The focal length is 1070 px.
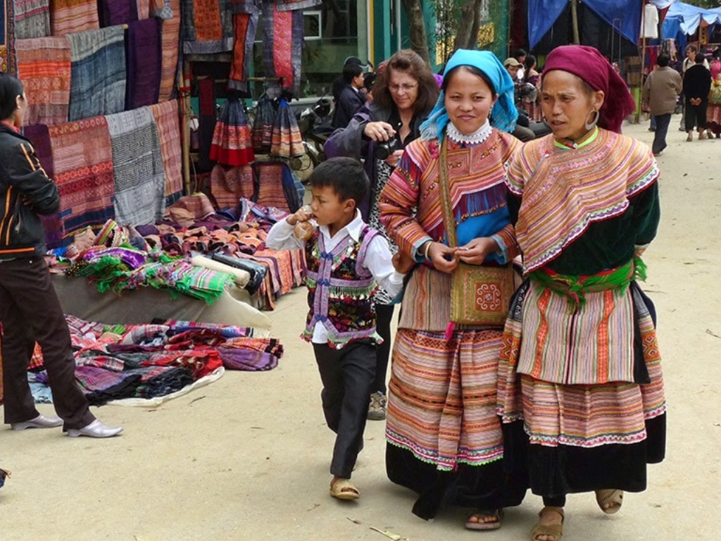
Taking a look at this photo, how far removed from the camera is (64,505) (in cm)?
403

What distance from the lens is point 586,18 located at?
72.0 feet

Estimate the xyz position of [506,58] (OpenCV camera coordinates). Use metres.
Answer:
(2.88, -4.18, 21.08)

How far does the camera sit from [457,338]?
3.71 m

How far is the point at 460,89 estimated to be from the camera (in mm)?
3634

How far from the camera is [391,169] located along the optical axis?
15.6 ft

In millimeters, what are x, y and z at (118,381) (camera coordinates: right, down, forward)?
(-1284, 589, 5630)

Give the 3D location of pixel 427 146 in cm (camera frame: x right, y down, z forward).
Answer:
(24, -45, 384)

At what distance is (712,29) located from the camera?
33.5 meters

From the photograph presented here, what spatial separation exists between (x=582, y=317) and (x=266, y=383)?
2674 millimetres

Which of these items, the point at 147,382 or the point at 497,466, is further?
the point at 147,382

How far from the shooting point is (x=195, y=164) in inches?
391

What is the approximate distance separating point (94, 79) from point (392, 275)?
449cm

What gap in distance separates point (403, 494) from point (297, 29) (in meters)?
6.50

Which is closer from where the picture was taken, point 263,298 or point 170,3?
point 263,298

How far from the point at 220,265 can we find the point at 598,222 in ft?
13.9

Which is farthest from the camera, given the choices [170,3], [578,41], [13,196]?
[578,41]

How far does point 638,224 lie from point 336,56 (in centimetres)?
1233

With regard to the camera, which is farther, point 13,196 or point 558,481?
point 13,196

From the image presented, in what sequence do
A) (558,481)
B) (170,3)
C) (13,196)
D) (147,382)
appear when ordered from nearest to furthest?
(558,481)
(13,196)
(147,382)
(170,3)

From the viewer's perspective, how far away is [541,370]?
3476mm

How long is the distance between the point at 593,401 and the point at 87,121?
5124mm

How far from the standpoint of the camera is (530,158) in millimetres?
3519
